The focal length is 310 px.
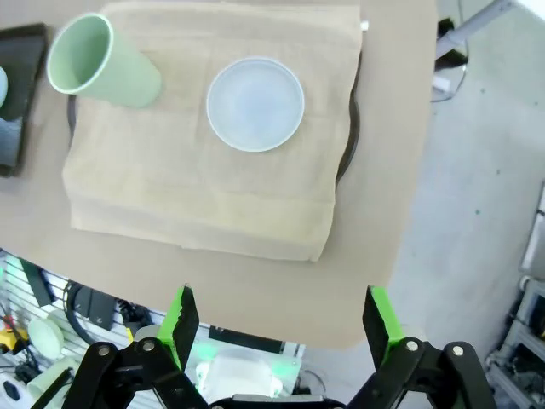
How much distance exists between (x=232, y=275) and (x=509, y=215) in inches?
61.33

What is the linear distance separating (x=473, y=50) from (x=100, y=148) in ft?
5.389

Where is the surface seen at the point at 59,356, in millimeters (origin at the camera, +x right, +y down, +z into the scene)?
(-545, 364, 576)

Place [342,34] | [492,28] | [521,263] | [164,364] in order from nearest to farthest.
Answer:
[164,364], [342,34], [492,28], [521,263]

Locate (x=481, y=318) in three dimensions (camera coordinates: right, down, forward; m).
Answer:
(1.138, 0.597, 1.387)

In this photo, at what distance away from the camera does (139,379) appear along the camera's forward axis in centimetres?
8.6

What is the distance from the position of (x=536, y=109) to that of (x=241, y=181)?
1.769 metres

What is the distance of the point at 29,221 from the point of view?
43.3 cm

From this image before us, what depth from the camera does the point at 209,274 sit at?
0.433 m

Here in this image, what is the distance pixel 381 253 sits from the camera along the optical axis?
424 millimetres

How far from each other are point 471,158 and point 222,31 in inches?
53.37

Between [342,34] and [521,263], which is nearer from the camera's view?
[342,34]

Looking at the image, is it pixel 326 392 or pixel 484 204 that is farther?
pixel 326 392

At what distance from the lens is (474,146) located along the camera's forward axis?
4.150 feet

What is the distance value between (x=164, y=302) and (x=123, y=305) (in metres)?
0.205

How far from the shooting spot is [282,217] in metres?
0.399

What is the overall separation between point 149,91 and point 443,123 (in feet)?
4.337

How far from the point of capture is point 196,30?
0.373 m

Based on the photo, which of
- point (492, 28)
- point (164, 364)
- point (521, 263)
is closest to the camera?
point (164, 364)

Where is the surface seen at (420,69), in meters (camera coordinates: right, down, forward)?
(0.207, -0.205, 0.383)

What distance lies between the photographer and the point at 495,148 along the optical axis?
4.136 ft

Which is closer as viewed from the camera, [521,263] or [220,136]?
[220,136]

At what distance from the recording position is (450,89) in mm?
1219
